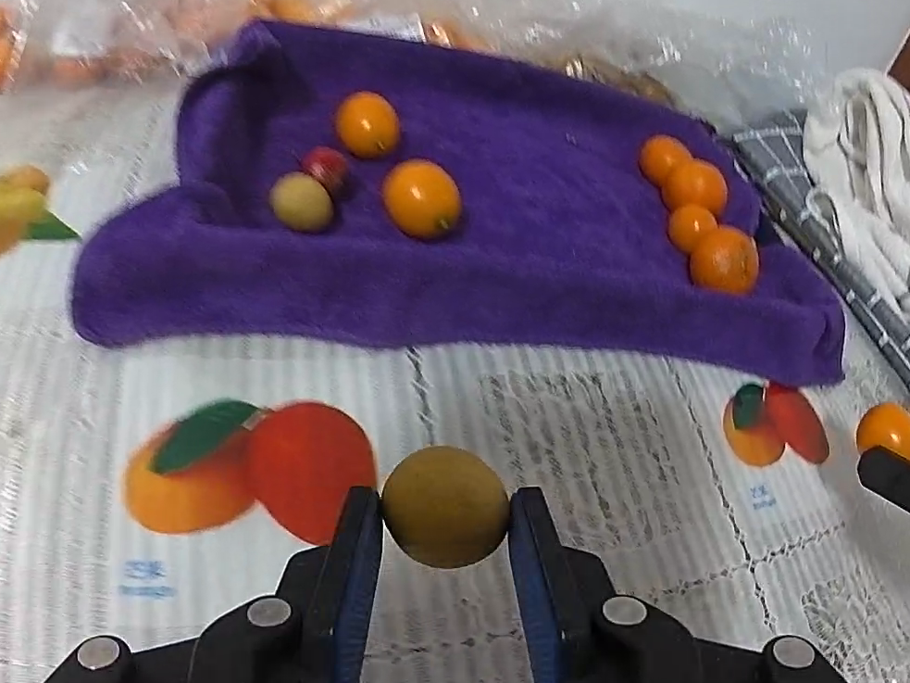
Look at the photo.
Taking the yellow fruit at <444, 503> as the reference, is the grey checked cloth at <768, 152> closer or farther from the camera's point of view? Farther
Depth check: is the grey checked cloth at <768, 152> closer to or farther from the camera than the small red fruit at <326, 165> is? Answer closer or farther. Farther
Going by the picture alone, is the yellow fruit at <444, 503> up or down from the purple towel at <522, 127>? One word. Down
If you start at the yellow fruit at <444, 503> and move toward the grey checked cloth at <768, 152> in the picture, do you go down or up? Up
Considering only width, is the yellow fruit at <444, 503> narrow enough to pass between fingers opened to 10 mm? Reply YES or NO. NO
